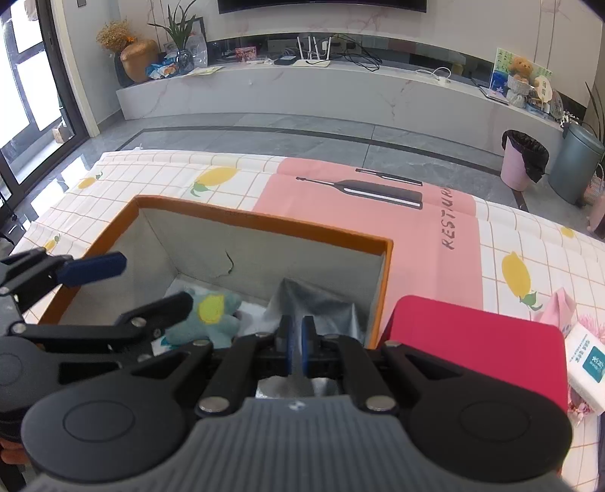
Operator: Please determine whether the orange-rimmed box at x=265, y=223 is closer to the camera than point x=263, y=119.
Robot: yep
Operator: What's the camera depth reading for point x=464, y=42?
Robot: 102.0cm
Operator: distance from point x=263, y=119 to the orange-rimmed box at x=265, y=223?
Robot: 154.5cm
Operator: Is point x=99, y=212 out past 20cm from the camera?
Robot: yep
